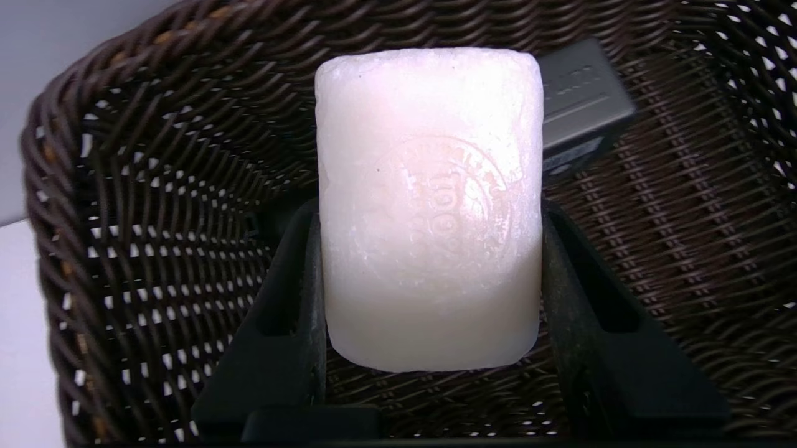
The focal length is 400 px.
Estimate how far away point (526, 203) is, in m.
0.097
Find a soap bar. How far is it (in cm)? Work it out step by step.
Location: (430, 112)
Endpoints: (427, 49), (435, 370)
Span in pixels = sqrt((435 - 427)^2 + (370 - 49)^2) = 321 px
True span ≈ 7.7 cm
Depth = focal length * true span / span in pixels = 400 * 7.7 / 321 = 9.6 cm
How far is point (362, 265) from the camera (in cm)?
9.8
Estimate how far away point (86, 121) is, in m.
0.130
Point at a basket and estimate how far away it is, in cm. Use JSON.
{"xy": [170, 132], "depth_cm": 15.1}
